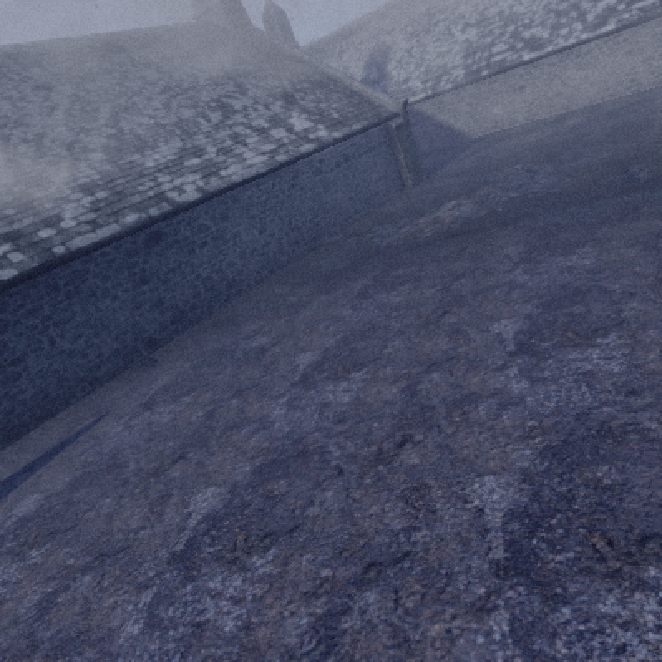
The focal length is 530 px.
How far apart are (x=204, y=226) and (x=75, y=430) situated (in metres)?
6.18

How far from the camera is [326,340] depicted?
9.61 metres

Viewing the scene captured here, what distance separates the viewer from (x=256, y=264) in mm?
15111

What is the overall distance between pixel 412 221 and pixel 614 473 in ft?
38.6

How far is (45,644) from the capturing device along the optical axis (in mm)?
5259

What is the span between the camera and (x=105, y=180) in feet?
42.2

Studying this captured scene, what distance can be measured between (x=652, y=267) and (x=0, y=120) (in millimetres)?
15213

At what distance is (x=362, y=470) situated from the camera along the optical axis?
19.5 ft

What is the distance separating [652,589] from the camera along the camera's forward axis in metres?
3.76

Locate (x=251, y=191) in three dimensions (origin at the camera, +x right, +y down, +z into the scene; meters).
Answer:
(-2.30, -4.07, 14.99)

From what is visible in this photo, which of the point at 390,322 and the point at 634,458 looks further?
the point at 390,322

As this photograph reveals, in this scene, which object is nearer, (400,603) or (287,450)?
(400,603)

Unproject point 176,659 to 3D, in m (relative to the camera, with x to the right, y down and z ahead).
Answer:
(-1.27, 2.67, 4.59)

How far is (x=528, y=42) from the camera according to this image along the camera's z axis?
24.9 m

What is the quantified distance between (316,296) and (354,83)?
1269cm

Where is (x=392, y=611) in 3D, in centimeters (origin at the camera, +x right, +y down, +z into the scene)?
(47, 213, 429)

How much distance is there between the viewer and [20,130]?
43.5ft

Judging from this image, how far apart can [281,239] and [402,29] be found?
75.8ft

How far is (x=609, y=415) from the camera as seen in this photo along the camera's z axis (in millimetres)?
5383

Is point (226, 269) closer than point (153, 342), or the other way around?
point (153, 342)

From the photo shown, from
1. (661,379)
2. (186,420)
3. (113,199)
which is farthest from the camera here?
(113,199)

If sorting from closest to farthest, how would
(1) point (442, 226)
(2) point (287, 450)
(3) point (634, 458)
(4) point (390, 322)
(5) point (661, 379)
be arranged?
(3) point (634, 458) → (5) point (661, 379) → (2) point (287, 450) → (4) point (390, 322) → (1) point (442, 226)

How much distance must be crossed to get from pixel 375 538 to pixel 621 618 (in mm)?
2001
